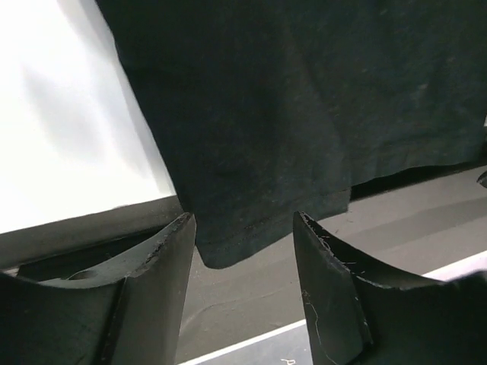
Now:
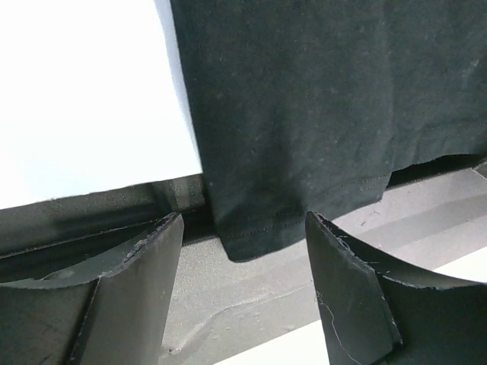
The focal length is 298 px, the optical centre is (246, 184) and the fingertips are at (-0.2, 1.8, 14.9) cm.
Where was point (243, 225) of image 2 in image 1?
[218, 238]
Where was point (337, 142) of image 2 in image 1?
[292, 164]
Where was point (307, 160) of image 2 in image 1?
[266, 178]
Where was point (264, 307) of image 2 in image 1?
[248, 305]
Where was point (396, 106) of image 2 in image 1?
[342, 130]
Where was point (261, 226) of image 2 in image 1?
[233, 238]
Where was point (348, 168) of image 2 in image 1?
[307, 185]
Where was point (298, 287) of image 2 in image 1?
[279, 288]
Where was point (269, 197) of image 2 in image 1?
[238, 212]
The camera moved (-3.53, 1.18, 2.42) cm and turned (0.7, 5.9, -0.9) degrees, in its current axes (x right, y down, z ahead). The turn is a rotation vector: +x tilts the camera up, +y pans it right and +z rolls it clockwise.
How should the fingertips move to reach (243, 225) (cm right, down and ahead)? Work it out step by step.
Match in image 1: (218, 238)
Lens distortion: small
Corrected for the turn = (218, 238) rotated by (-0.7, -5.9, 0.9) degrees = (186, 242)
Shift in x = 186 − 243 = -57 px
Pixels from centre = 186 − 246 = -60 px
Depth = (focal length × move right − pixels from centre × move ahead) / shift = (298 × (-3.53) − (-60) × 2.42) / (-57) = (-1051.94 − (-145.2)) / (-57) = -906.74 / (-57) = 15.9 cm
Right of the camera = (x − centre x) × depth / focal length = (243 − 246) × 15.9 / 298 = -0.2 cm
Down from the camera = (y − centre y) × depth / focal length = (225 − 184) × 15.9 / 298 = 2.2 cm
Offset = (right, down, depth) − fingertips = (-0.2, 2.2, 15.9) − (-0.2, 1.8, 14.9) = (0.0, 0.4, 1.0) cm
If I closed now, would that point be between the fingertips? yes
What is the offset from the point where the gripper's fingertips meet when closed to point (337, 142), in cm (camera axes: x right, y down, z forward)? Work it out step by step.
Match in image 1: (292, 164)
Lens distortion: small
Corrected for the turn = (292, 164) rotated by (-0.7, -5.9, 0.9) degrees = (261, 168)
Shift in x = 261 − 337 = -76 px
Pixels from centre = 261 − 246 = 15 px
Depth = (focal length × move right − pixels from centre × move ahead) / shift = (298 × (-3.53) − 15 × 2.42) / (-76) = (-1051.94 − 36.3) / (-76) = -1088.24 / (-76) = 14.3 cm
Right of the camera = (x − centre x) × depth / focal length = (337 − 246) × 14.3 / 298 = 4.4 cm
Down from the camera = (y − centre y) × depth / focal length = (142 − 184) × 14.3 / 298 = -2.0 cm
Offset = (right, down, depth) − fingertips = (4.4, -2.0, 14.3) − (-0.2, 1.8, 14.9) = (4.6, -3.8, -0.6) cm
If I closed now, would that point be between the fingertips? no
